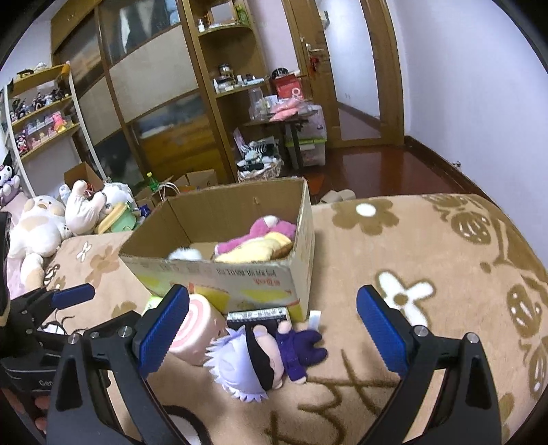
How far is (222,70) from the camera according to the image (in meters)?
1.069

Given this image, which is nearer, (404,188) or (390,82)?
(404,188)

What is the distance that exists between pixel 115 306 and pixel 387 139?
2.160 meters

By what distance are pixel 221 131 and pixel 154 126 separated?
553mm

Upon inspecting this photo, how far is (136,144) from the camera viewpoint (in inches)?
48.57

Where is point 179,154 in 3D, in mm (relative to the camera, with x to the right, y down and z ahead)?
(-673, -520, 1349)

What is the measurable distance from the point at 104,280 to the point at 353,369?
51.6 centimetres

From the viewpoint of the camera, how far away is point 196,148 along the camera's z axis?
131.6 centimetres

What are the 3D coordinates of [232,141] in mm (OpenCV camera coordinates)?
(-260, -550, 1255)

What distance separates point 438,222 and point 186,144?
1.463m

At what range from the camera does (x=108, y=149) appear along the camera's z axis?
4.208 ft

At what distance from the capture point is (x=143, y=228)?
11.14 inches

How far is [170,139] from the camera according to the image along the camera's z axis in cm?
128.3

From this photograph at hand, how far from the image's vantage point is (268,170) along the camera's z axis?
1215 mm

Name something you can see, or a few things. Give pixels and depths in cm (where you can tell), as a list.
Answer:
- pink plush (260, 227): 28.6 cm
- white fluffy toy (185, 254)
- small dark carton (257, 315): 20.0 cm
- pink swirl-roll cushion (195, 330): 18.9 cm
- blanket (445, 274): 20.5 cm
- yellow plush (253, 252): 20.1 cm

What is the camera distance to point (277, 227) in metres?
0.287

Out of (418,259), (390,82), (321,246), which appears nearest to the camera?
(418,259)

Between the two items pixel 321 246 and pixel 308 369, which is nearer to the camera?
pixel 308 369
